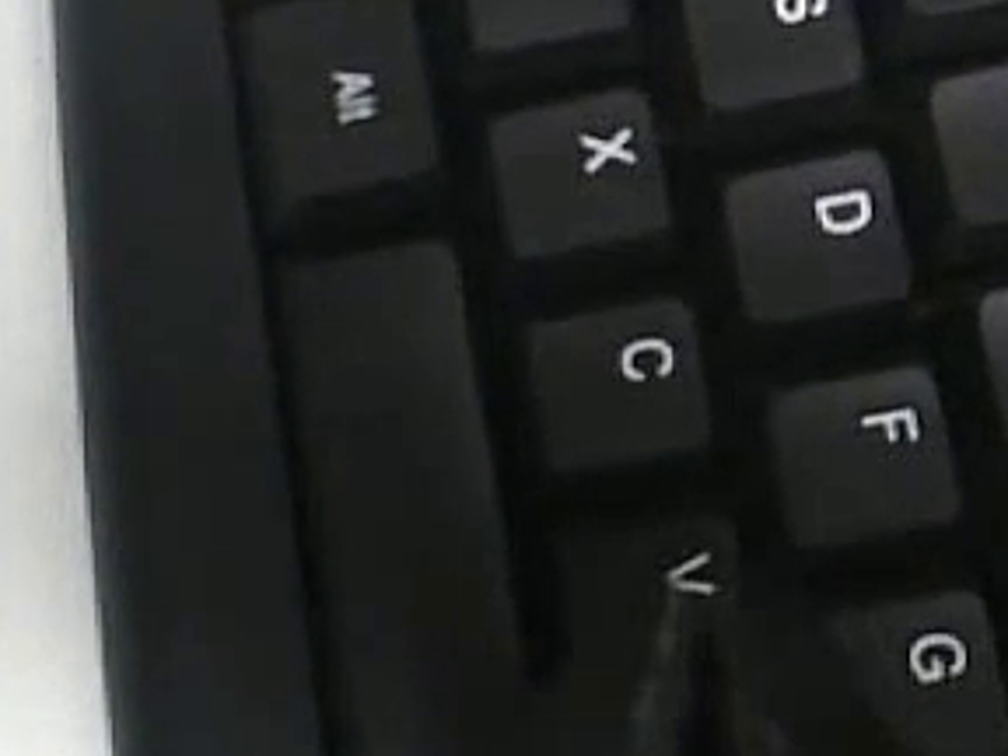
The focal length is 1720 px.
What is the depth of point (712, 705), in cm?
10.0
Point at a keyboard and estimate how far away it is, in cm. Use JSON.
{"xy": [988, 85], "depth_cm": 14.8}
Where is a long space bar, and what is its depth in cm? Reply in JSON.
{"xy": [390, 432], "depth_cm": 14.8}
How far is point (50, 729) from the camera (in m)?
0.16
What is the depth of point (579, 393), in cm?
14.6
